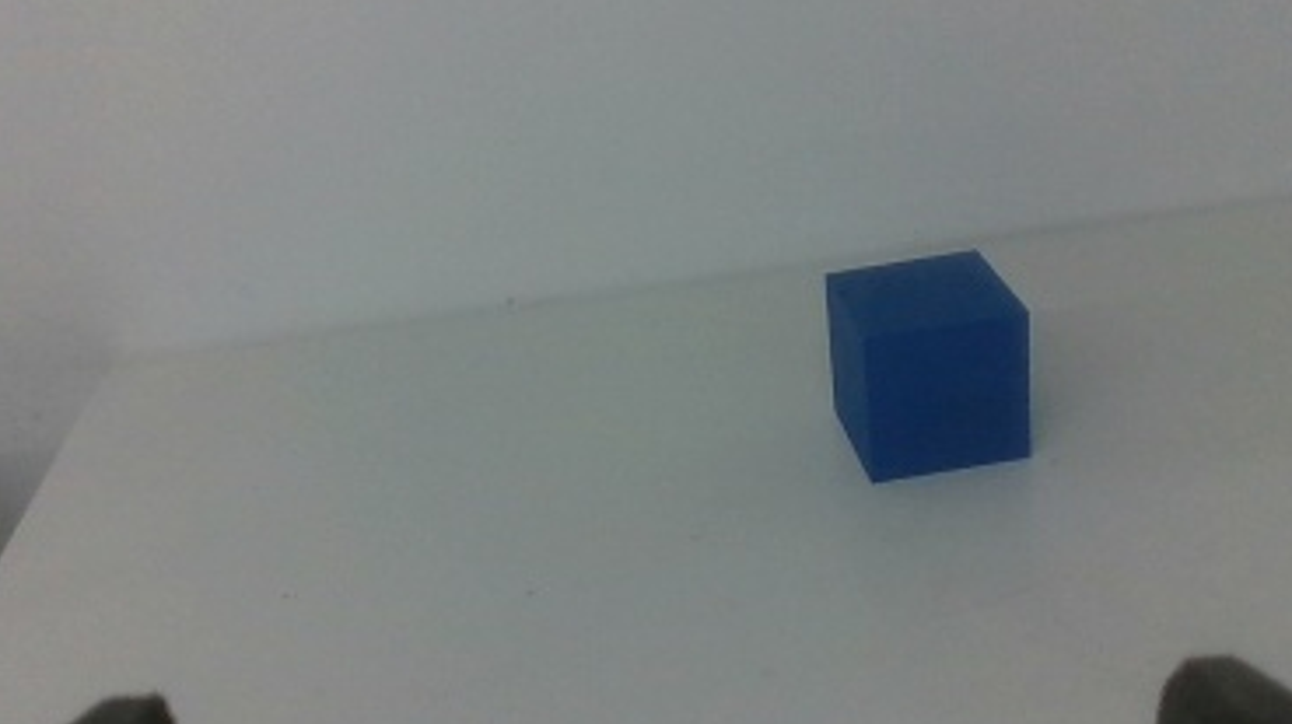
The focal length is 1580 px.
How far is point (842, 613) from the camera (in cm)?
43.8
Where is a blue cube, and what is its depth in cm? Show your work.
Position in the image: (926, 316)
Opposite edges: (915, 260), (948, 467)
Size in the image = √((948 - 915)² + (467 - 260)²) = 210 px
Real size ≈ 6.7 cm
Depth = focal length × real size / size in the image = 1580 × 6.7 / 210 = 50.4 cm
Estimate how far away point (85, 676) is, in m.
0.46
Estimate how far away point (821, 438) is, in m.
0.53
